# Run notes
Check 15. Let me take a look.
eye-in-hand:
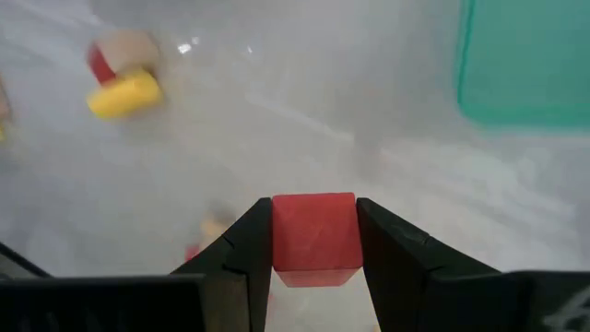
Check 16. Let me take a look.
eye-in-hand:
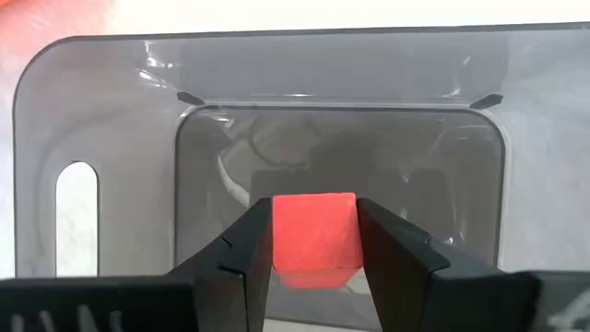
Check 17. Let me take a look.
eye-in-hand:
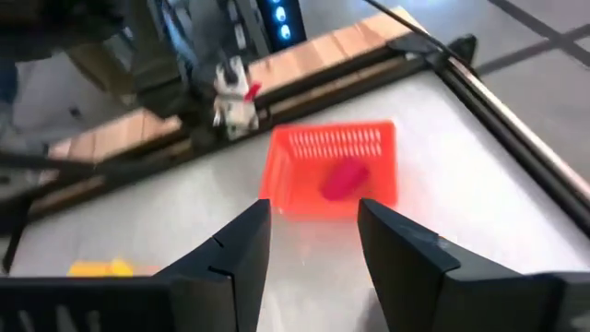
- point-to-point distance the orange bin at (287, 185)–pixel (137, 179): 262 mm
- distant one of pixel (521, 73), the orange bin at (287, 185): Pixel (521, 73)
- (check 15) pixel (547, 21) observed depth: 180 mm
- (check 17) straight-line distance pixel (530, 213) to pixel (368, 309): 198 mm
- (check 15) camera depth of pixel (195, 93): 272 mm
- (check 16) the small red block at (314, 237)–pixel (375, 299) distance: 26 mm
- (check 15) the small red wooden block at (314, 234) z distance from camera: 100 mm
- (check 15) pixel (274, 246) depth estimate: 98 mm
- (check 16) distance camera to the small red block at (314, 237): 98 mm
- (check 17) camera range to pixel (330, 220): 366 mm
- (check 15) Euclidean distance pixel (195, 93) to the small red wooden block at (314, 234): 215 mm
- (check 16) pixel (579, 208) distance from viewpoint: 143 mm
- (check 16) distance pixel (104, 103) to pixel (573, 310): 214 mm
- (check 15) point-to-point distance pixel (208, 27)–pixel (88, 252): 332 mm
